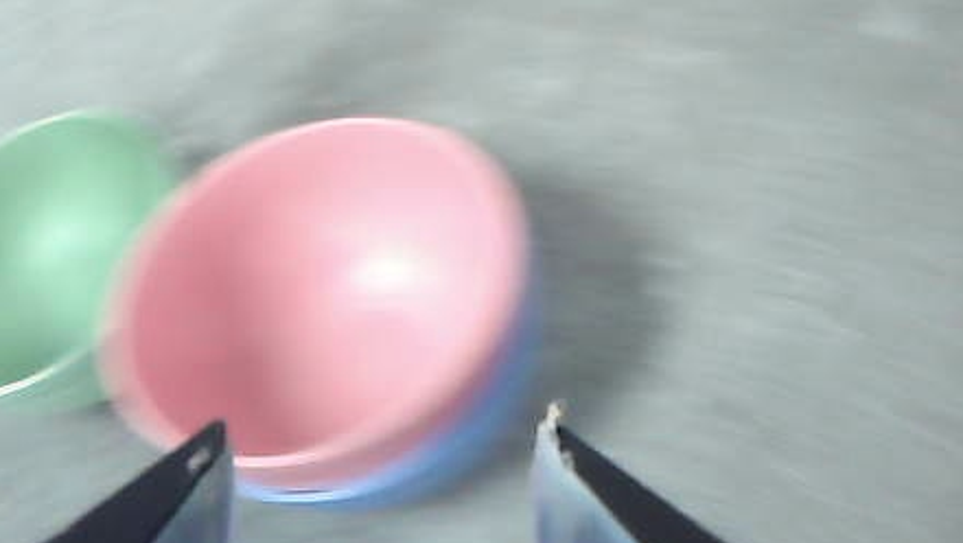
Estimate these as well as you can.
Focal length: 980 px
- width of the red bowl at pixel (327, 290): 147 mm
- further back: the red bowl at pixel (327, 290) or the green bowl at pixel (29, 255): The green bowl
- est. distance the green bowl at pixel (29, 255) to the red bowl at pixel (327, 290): 179 mm
